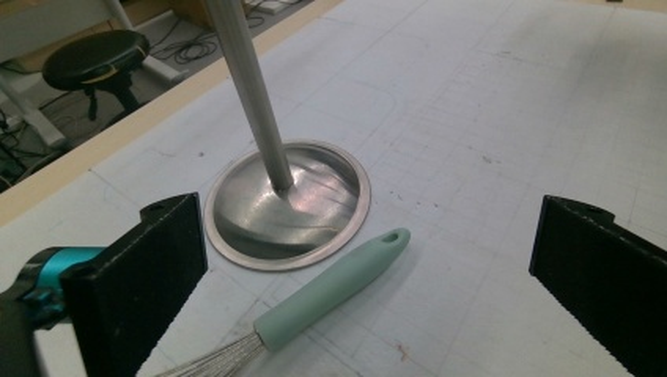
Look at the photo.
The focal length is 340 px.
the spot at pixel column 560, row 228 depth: 8.4 centimeters.
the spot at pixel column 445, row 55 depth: 44.0 centimeters.
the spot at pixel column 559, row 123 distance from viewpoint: 33.4 centimeters.
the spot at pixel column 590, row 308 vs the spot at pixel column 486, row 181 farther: The spot at pixel column 486, row 181.
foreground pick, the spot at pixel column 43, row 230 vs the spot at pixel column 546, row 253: The spot at pixel column 546, row 253.
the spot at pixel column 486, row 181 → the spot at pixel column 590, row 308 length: 23.4 centimeters.
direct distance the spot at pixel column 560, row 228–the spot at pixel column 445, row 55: 41.0 centimeters.
